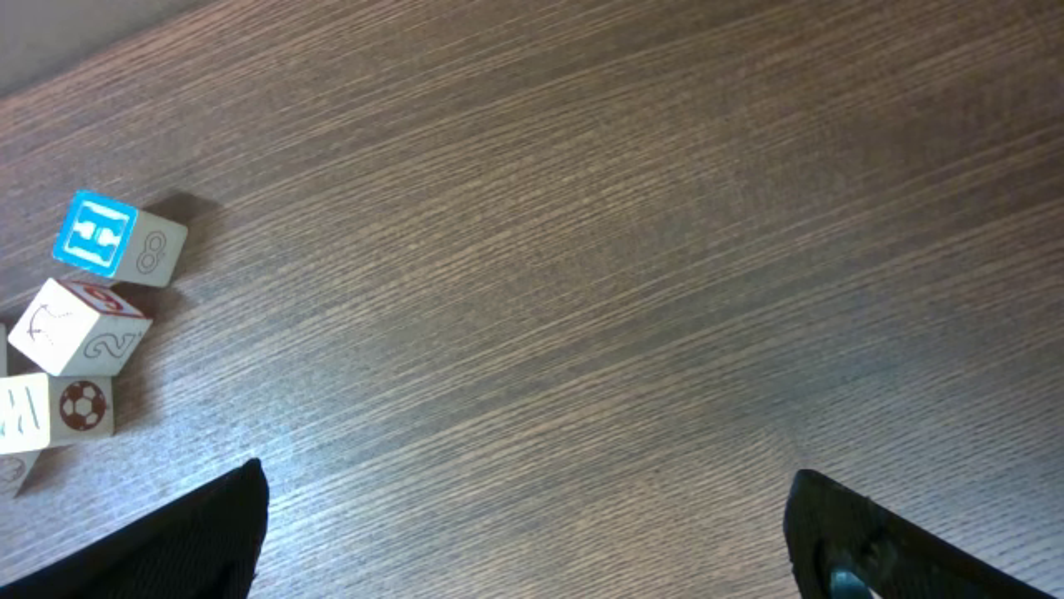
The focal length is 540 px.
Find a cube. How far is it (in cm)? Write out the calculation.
Position in the image: (120, 242)
Edges: (107, 276), (132, 207)
Span in pixels = √((132 - 107)² + (276 - 207)²) = 73 px
Physical span ≈ 2.9 cm
Distance = focal length × physical span / span in pixels = 540 × 2.9 / 73 = 21.5 cm
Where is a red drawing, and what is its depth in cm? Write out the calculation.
Position in the image: (83, 401)
Edges: (83, 381), (83, 430)
Span in pixels = 430 - 381 = 49 px
Physical span ≈ 2.0 cm
Distance = focal length × physical span / span in pixels = 540 × 2.0 / 49 = 22.0 cm
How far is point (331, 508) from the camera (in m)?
0.23
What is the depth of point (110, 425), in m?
0.23
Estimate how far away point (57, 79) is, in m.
0.26
